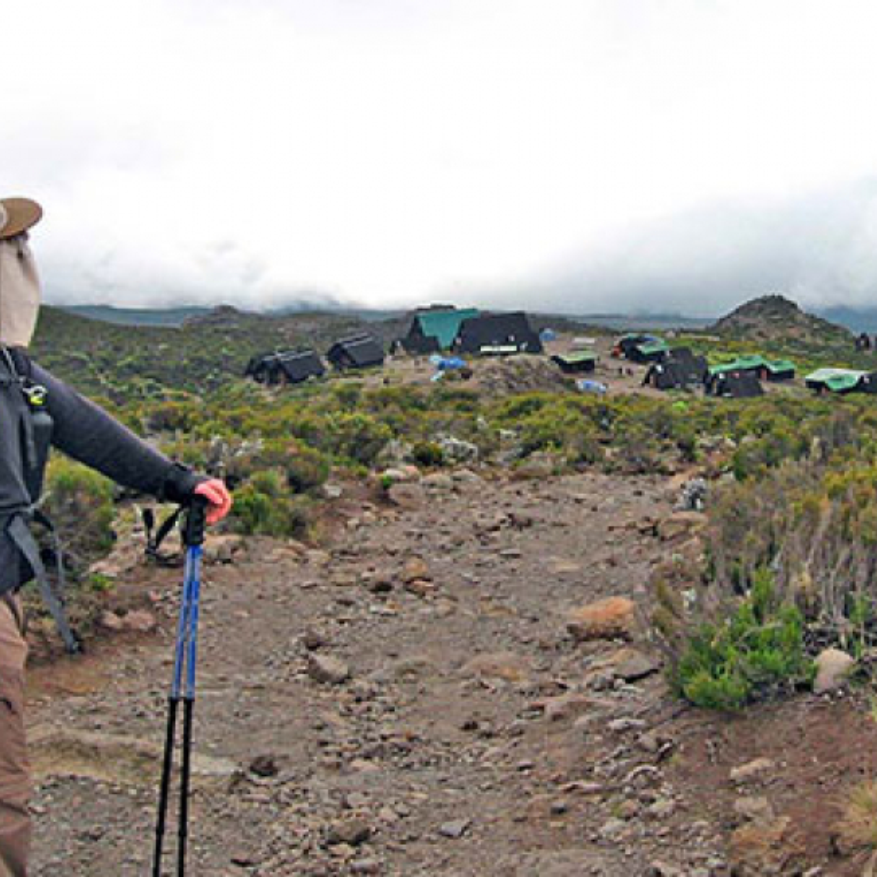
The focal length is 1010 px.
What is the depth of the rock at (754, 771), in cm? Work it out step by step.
Edges: (728, 779), (774, 761)
Physical size ≈ 21.8 cm
Apparent size = √((774 - 728)² + (779 - 761)²) = 49 px
Depth = focal length · physical size / apparent size = 1010 · 21.8 / 49 = 449.3 cm
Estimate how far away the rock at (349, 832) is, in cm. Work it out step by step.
Edges: (327, 831), (371, 833)
Physical size ≈ 19.8 cm
Apparent size = √((371 - 327)² + (833 - 831)²) = 44 px
Depth = focal length · physical size / apparent size = 1010 · 19.8 / 44 = 454.5 cm
